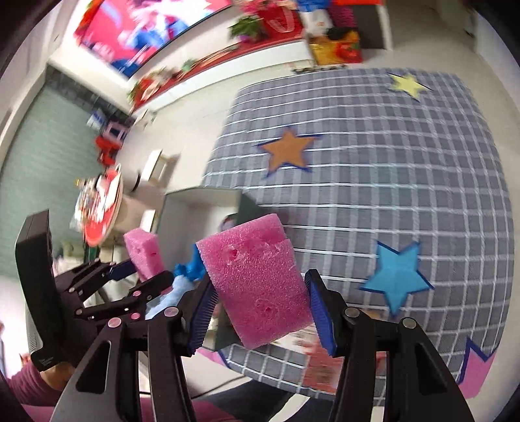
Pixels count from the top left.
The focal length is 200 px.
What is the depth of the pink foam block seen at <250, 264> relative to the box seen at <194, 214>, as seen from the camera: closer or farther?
closer

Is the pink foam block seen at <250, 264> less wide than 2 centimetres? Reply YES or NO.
NO

